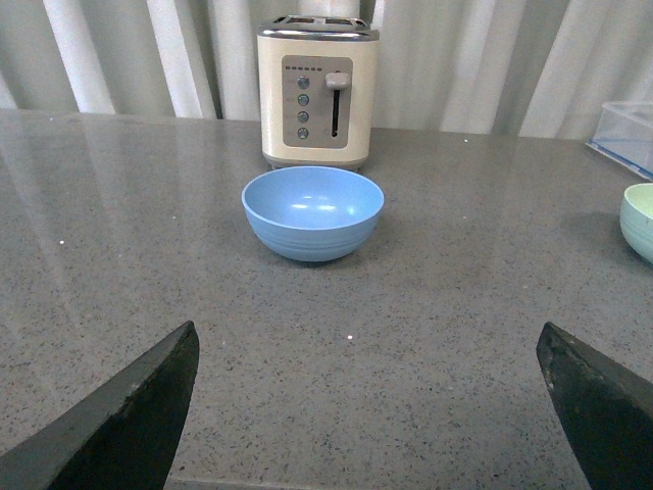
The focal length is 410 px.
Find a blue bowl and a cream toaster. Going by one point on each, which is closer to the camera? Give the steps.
Blue bowl: pixel (313, 213), depth ≈ 44.1 cm
Cream toaster: pixel (317, 92), depth ≈ 49.5 cm
Depths: 44.1 < 49.5
Closer to the camera: blue bowl
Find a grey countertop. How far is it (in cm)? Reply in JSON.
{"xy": [123, 235], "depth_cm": 41.3}
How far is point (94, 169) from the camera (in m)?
0.557
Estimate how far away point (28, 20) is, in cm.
72.1
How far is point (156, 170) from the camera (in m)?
0.562
